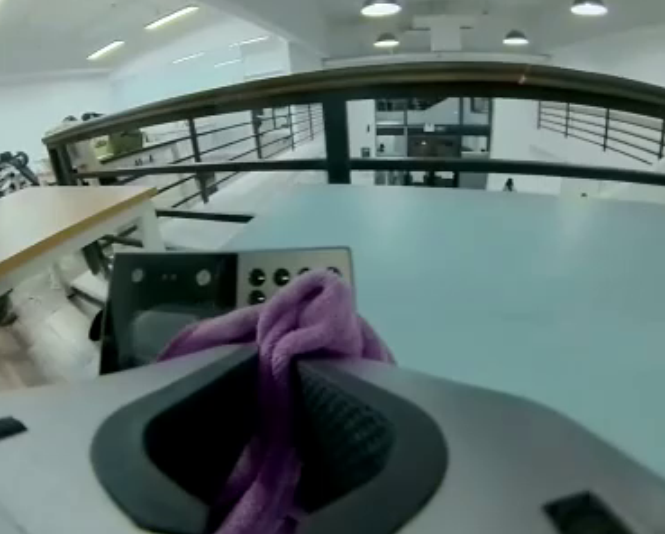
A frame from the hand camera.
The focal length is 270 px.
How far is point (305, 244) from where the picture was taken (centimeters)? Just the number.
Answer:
41.5
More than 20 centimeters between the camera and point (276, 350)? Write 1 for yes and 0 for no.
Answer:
0
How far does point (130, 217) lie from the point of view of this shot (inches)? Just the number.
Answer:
26.1
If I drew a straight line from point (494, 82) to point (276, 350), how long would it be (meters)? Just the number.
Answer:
0.663
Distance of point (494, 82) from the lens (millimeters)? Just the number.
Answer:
468
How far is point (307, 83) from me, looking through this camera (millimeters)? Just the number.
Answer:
539
